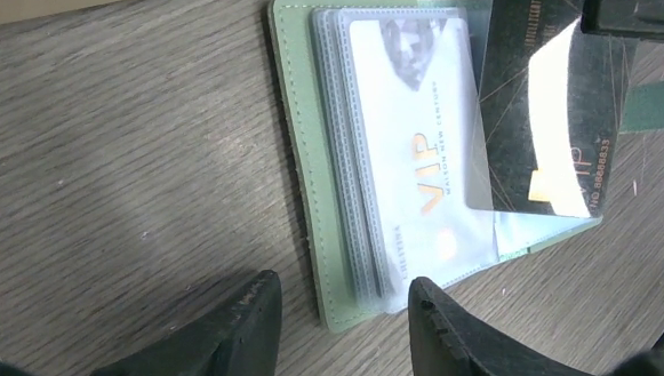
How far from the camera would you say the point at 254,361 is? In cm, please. It's roughly 10.4 cm from the lens.
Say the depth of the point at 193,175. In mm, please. 139 mm or so.
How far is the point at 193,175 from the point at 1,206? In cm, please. 4.5 cm or so.
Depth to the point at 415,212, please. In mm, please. I'd say 164 mm.
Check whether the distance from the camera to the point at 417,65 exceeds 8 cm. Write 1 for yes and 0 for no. 1
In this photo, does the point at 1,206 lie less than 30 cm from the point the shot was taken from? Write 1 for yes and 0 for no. 1
